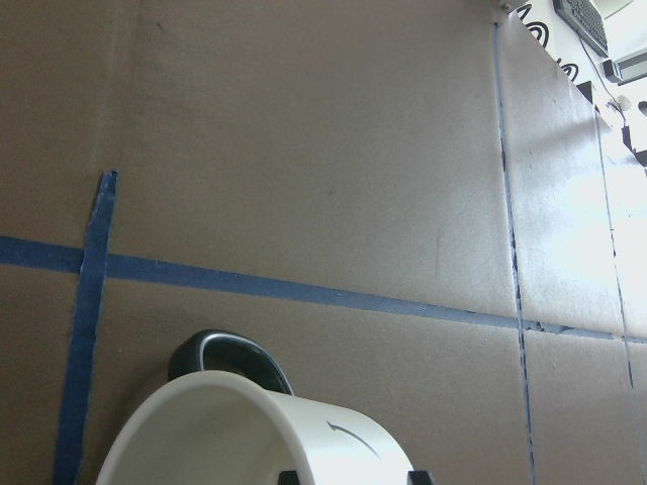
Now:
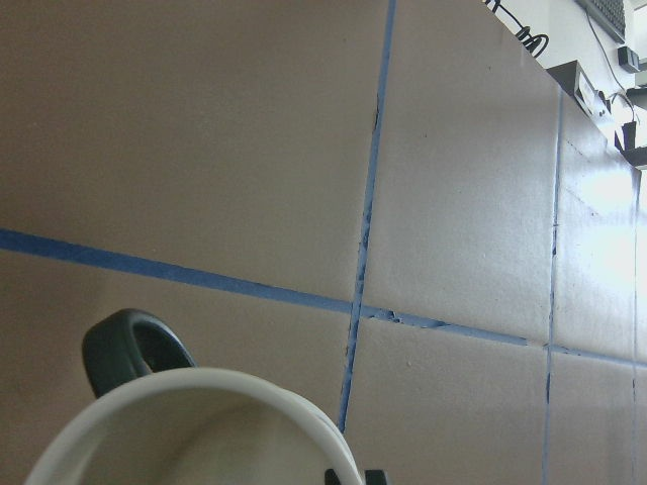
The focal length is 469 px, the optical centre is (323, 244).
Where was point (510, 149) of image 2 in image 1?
[576, 168]
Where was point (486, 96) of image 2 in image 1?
[557, 126]
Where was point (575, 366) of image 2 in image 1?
[642, 352]
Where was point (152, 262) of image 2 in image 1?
[412, 303]
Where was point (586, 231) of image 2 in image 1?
[628, 232]
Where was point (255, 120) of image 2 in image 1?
[444, 173]
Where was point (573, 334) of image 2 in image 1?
[636, 324]
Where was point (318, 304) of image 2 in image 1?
[499, 323]
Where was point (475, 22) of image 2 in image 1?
[541, 65]
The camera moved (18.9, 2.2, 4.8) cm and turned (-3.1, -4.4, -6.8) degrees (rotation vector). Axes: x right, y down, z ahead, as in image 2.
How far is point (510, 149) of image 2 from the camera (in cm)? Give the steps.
Match in image 1: (576, 168)
Lens distortion: small
Without the rotation = (576, 168) rotated by (3.1, 4.4, 6.8) degrees = (636, 172)
Parallax in x = 636 - 510 = 126 px
Pixels from centre = 636 - 323 = 313 px
Depth = (focal length * move right - pixels from centre * move ahead) / parallax = (469 * 18.9 - 313 * 4.8) / 126 = (8864.1 - 1502.4) / 126 = 7361.7 / 126 = 58.4 cm
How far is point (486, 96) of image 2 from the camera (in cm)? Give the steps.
Match in image 1: (557, 126)
Lens distortion: small
Without the rotation = (557, 126) rotated by (3.1, 4.4, 6.8) degrees = (622, 125)
Parallax in x = 622 - 486 = 136 px
Pixels from centre = 622 - 323 = 299 px
Depth = (focal length * move right - pixels from centre * move ahead) / parallax = (469 * 18.9 - 299 * 4.8) / 136 = (8864.1 - 1435.2) / 136 = 7428.9 / 136 = 54.6 cm
